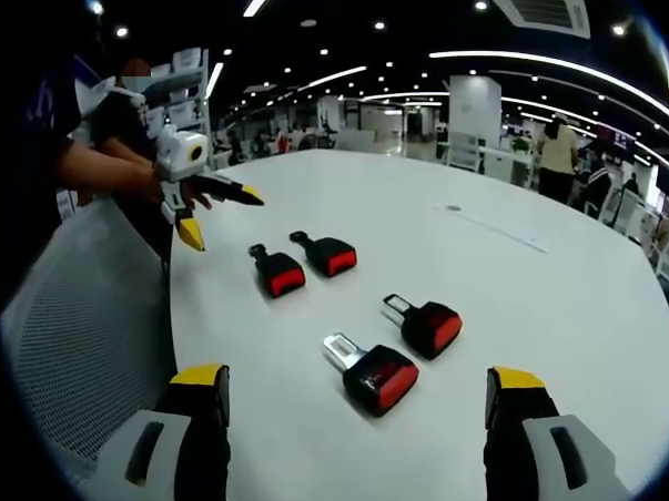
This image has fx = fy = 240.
Seen from the camera, point x=250, y=88 lies further off than point x=160, y=287 by about 15.0 ft.
Looking at point x=327, y=405 and point x=364, y=154, what sits nearer the lens is point x=327, y=405.
The segment joining point x=252, y=94 and point x=364, y=154 has a length of 19.0 ft.
In this image, the depth of point x=181, y=336 is roughly 0.8 ft.
The real-world distance between point x=475, y=143 and point x=181, y=336 is approximately 10.9 ft.
The estimated depth of point x=475, y=143 from the camera is 8.0 ft.
The distance from the camera to point x=252, y=94 is 16.8 ft.
